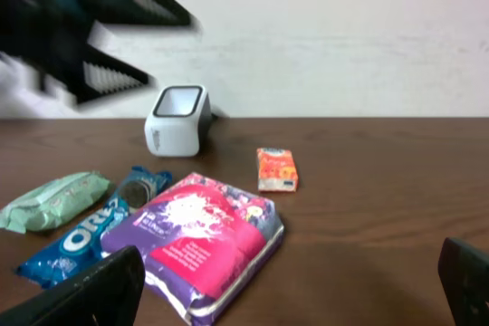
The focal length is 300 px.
The straight-line distance between the gripper tips and the orange Kleenex pack is 294 mm.
I need to move sideways to line up with the packet at pixel (71, 254), and the move is 203 mm left.
The purple package lies to the gripper's left.
The along-axis distance from the fingertips to the packet at pixel (71, 254) works out to 141 mm.
